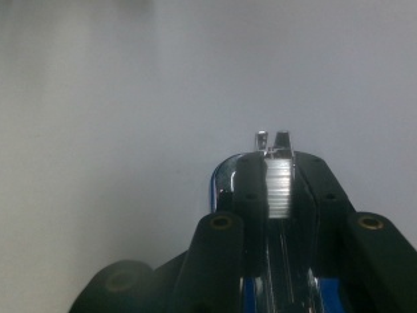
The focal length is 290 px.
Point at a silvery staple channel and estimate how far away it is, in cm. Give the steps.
Location: (278, 193)
Endpoints: (278, 158), (278, 218)
Size in the image = 218 − 158 = 60 px
Real size ≈ 1.9 cm
Distance = focal length × real size / size in the image = 290 × 1.9 / 60 = 9.2 cm
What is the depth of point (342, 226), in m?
0.07
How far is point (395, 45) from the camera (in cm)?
20.9
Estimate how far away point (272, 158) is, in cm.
9.7
